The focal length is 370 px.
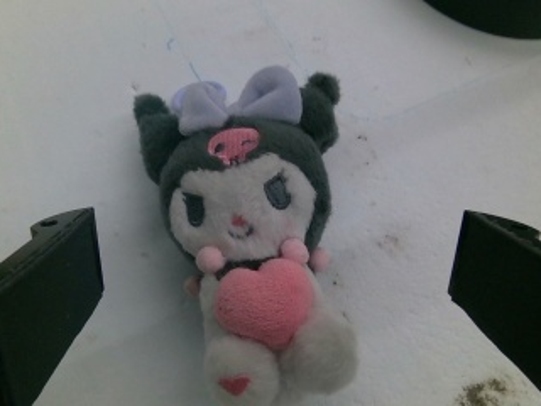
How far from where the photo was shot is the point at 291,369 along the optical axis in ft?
0.344

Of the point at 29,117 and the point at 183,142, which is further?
the point at 29,117

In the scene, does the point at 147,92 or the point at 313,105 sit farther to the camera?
the point at 147,92

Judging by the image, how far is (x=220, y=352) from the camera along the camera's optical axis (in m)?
0.104

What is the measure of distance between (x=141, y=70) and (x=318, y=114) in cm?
10.3

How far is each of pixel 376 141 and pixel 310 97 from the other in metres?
0.053

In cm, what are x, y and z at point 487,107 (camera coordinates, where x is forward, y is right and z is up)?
(20.8, 11.7, 5.2)

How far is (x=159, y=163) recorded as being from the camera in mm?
145

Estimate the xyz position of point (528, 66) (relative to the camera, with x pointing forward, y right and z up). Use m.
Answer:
(0.220, 0.146, 0.077)

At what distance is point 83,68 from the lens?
188 mm

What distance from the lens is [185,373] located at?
0.478 ft

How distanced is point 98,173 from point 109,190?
0.010 meters

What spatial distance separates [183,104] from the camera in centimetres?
14.0

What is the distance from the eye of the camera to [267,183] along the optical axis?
12.0cm

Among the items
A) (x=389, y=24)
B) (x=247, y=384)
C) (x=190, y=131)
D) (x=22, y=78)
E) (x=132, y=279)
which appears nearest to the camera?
(x=247, y=384)

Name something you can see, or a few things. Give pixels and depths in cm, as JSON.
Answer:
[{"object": "fuzzy cloth plush toy", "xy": [249, 229], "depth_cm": 11.9}]

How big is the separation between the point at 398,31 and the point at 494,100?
66 millimetres

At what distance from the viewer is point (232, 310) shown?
10.5 centimetres
